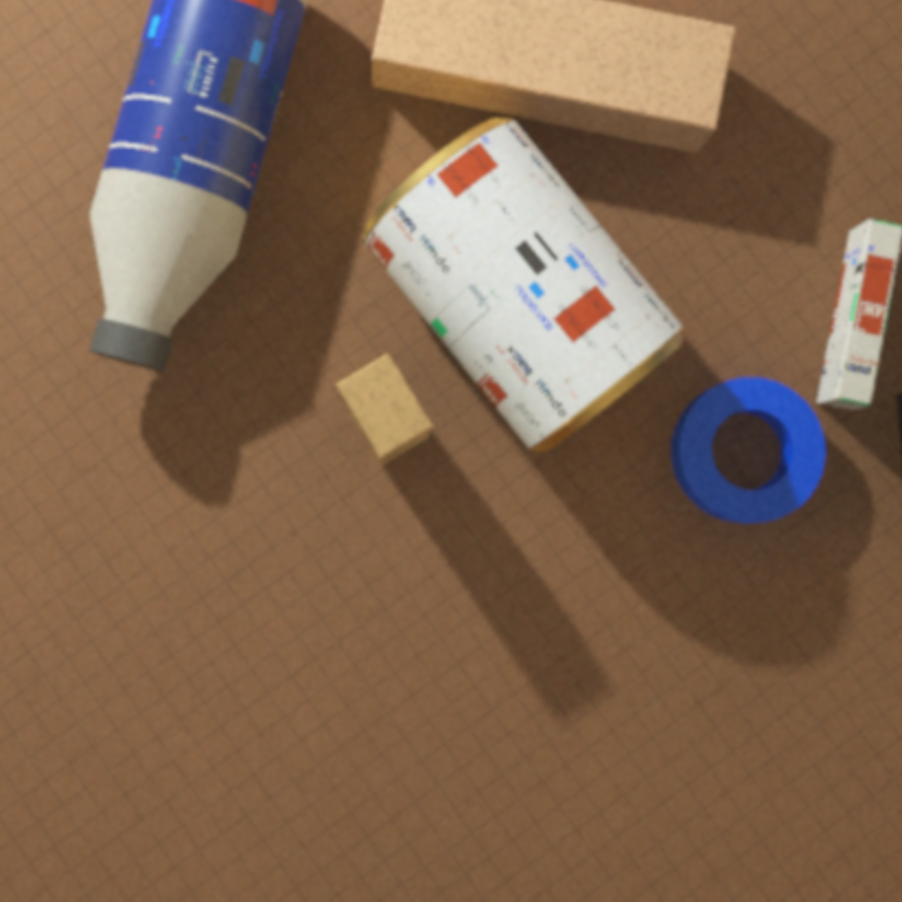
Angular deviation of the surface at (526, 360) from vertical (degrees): 55
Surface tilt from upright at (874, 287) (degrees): 90
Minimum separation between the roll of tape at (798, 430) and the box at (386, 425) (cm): 9.8
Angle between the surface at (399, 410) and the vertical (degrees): 90
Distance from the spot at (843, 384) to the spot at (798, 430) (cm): 2.5
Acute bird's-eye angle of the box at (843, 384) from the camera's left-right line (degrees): 78
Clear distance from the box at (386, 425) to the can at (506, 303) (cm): 2.2
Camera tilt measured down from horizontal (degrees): 86
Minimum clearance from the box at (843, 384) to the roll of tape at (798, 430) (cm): 0.8
